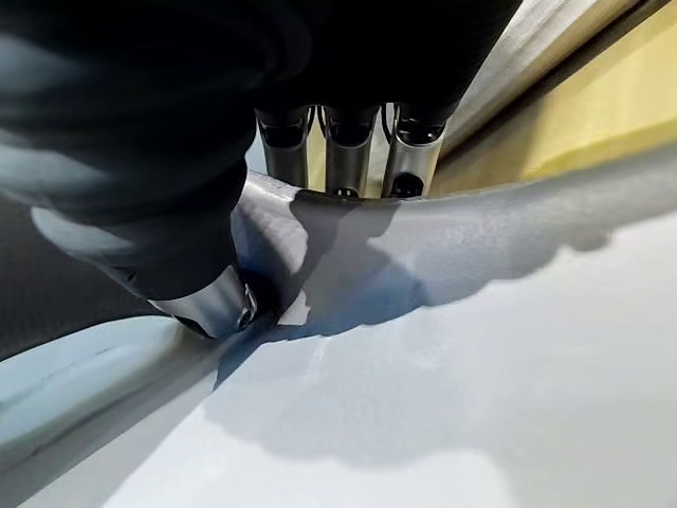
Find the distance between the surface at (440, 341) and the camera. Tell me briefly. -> Depth: 8.2 cm.
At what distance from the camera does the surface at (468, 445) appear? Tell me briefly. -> Somewhere near 6.3 cm.
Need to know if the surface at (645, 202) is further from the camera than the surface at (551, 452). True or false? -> true
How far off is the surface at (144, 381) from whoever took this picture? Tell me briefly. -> Somewhere near 10.4 cm.
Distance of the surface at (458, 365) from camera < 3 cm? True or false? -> false
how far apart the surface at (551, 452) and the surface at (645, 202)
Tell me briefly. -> Just about 6.8 cm.
